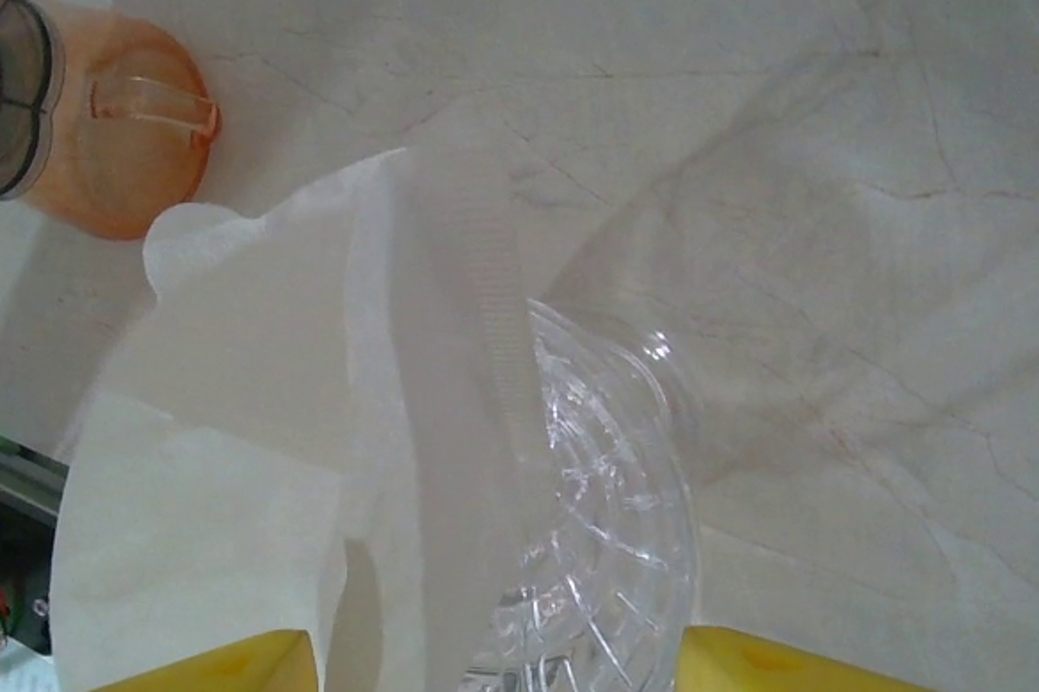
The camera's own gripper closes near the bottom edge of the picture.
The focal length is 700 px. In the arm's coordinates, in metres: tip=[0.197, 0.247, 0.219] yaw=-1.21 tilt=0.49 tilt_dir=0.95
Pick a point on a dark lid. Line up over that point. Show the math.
Dark lid: pixel (6, 84)
Where the gripper would land: (631, 461)
Offset right in the image ≈ -0.214 m
Offset up in the image ≈ 0.145 m
Image right, in the arm's axes = (cos(yaw), sin(yaw)) = (cos(-1.21), sin(-1.21)) = (0.353, -0.936)
Image up, in the arm's axes = (-sin(yaw), cos(yaw)) = (0.936, 0.353)
Move = offset right * image right + offset up * image up = -0.214 * (0.353, -0.936) + 0.145 * (0.936, 0.353) = (0.060, 0.251) m
Target = tip + move = (0.197, 0.247) + (0.060, 0.251) = (0.257, 0.498) m
Distance to move = sqrt(0.060^2 + 0.251^2) = 0.258 m
Lined up already (within 0.02 m)? 0.258 >= 0.02, so no
